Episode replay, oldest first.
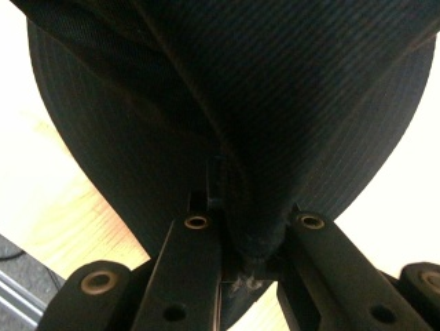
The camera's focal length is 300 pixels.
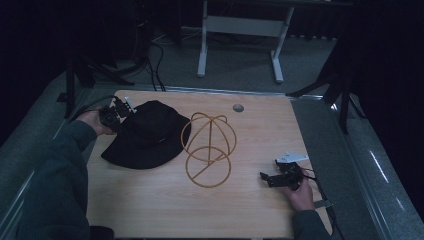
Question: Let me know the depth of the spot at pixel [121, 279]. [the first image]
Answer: The photo places the spot at pixel [121, 279] at a depth of 2.3in.

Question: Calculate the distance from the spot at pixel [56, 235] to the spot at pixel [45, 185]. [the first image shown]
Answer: The spot at pixel [56, 235] and the spot at pixel [45, 185] sit about 1.4in from each other.

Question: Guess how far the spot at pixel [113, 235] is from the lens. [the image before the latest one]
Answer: The distance between the camera and the spot at pixel [113, 235] comes out to 8.1in.

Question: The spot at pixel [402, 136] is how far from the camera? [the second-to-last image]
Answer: The spot at pixel [402, 136] lies at roughly 8.0in from the camera.

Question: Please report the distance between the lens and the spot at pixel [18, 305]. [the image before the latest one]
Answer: The distance between the lens and the spot at pixel [18, 305] is 33.6in.

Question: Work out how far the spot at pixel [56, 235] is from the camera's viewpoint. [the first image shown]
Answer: Measured from the camera, the spot at pixel [56, 235] is 8.0in away.

